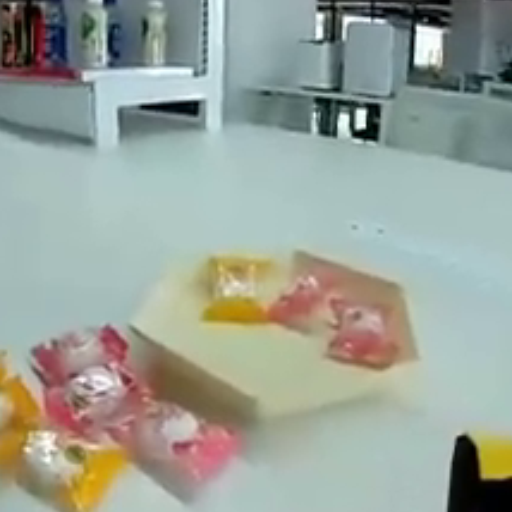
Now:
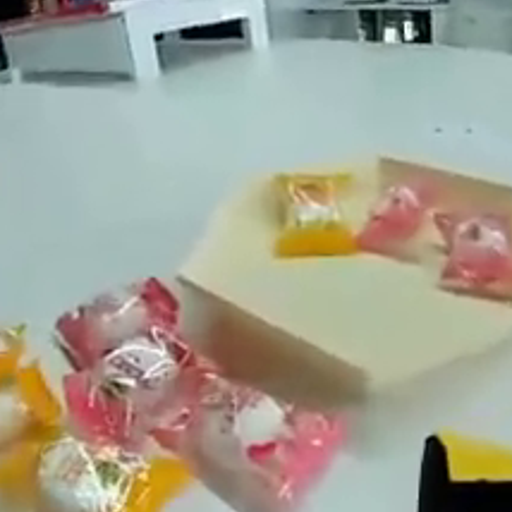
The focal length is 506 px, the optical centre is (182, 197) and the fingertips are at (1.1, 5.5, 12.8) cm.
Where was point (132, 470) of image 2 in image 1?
[93, 452]
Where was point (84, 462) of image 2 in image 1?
[59, 445]
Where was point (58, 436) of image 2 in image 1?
[37, 428]
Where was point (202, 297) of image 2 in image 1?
[145, 343]
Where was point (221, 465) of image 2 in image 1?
[151, 455]
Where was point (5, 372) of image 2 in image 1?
out of view
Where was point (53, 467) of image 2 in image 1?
[36, 447]
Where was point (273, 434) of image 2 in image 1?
[191, 437]
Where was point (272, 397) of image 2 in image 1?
[191, 414]
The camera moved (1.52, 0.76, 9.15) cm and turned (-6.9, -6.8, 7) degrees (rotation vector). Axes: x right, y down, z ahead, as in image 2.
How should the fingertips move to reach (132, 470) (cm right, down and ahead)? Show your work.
Match in image 1: (93, 452)
Lens distortion: too large to triangulate
Estimated depth ≈ 16.8 cm
Right of the camera ≈ -1.8 cm
Down from the camera ≈ 10.1 cm
Offset = (right, down, depth) - fingertips = (-1.8, 10.1, 16.8) - (1.1, 5.5, 12.8) = (-2.9, 4.6, 4.0) cm
Would closing now pinch that exact spot? no
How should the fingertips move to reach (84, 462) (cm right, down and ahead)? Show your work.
Match in image 1: (59, 445)
Lens distortion: too large to triangulate
Estimated depth ≈ 16.8 cm
Right of the camera ≈ -3.6 cm
Down from the camera ≈ 9.9 cm
Offset = (right, down, depth) - fingertips = (-3.6, 9.9, 16.8) - (1.1, 5.5, 12.8) = (-4.7, 4.4, 4.0) cm
Would closing now pinch that exact spot? no
